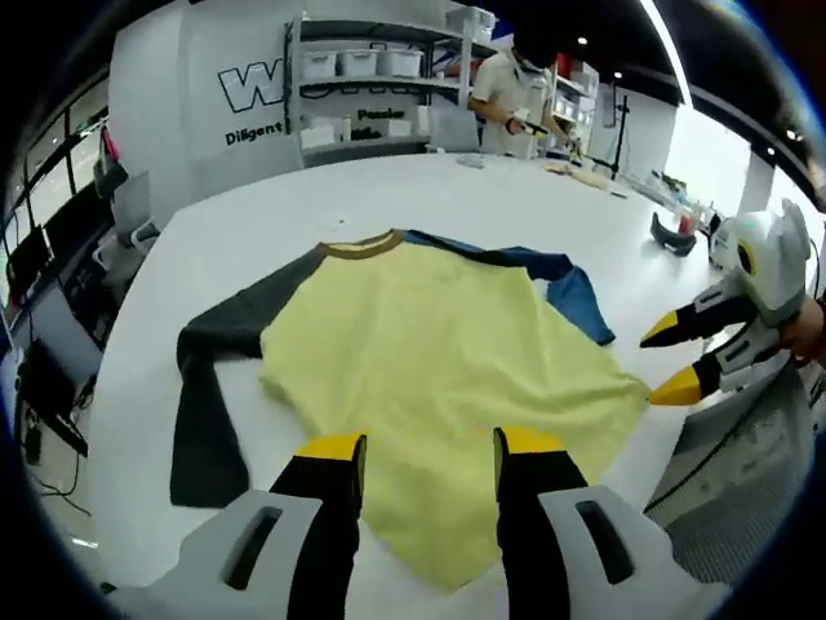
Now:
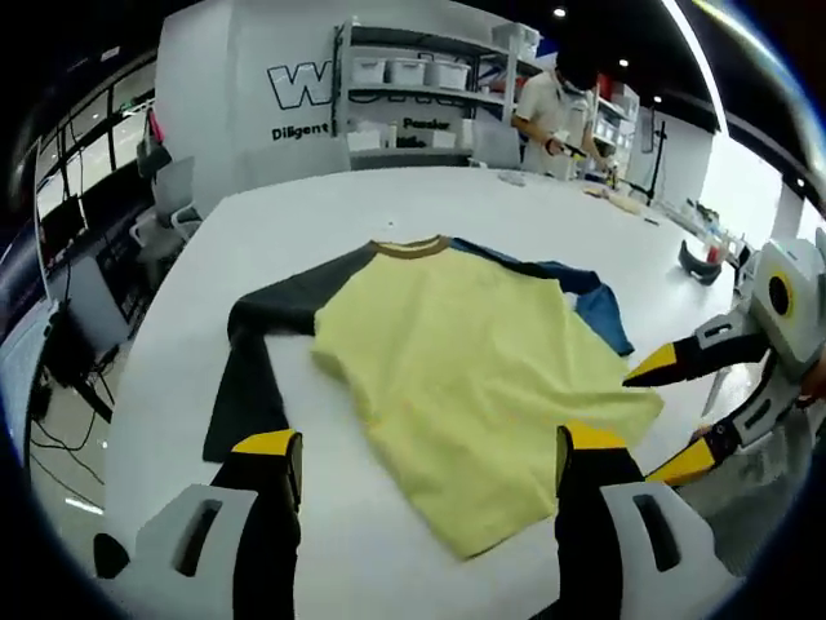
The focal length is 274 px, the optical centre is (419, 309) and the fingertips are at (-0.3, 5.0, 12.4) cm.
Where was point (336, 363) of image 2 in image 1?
[281, 391]
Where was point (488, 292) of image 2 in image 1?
[448, 288]
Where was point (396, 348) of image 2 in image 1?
[349, 364]
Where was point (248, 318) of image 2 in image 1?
[195, 345]
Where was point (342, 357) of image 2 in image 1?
[286, 383]
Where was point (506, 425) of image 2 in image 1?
[474, 440]
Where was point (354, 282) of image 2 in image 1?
[302, 292]
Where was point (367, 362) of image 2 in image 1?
[316, 384]
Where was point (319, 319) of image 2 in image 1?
[265, 339]
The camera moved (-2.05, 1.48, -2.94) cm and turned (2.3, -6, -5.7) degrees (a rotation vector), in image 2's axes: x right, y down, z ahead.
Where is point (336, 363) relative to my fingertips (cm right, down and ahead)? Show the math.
Same point in image 1: (281, 391)
Lens distortion: too large to triangulate
Depth by eye ~ 23.7 cm
Right of the camera ~ -7.5 cm
Down from the camera ~ 4.8 cm
Offset = (right, down, depth) - fingertips = (-7.5, 4.8, 23.7) - (-0.3, 5.0, 12.4) = (-7.2, -0.2, 11.3) cm
Between the fingers? no
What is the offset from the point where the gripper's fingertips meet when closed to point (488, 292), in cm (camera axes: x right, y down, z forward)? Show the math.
Same point in image 1: (448, 288)
Lens distortion: small
With the camera's turn undone = (448, 288) rotated by (-2.3, 6, 5.7) degrees = (479, 303)
Parallax in y = 303 - 292 = 11 px
Pixels from centre = 303 - 309 = -6 px
Depth = (focal length * move down - pixels from centre * move ahead) / parallax = (274 * 1.48 - (-6) * (-2.94)) / 11 = (405.52 - 17.64) / 11 = 387.88 / 11 = 35.3 cm
Right of the camera ~ 9.1 cm
Down from the camera ~ -2.3 cm
Offset = (right, down, depth) - fingertips = (9.1, -2.3, 35.3) - (-0.3, 5.0, 12.4) = (9.4, -7.3, 22.9) cm
Between the fingers? no
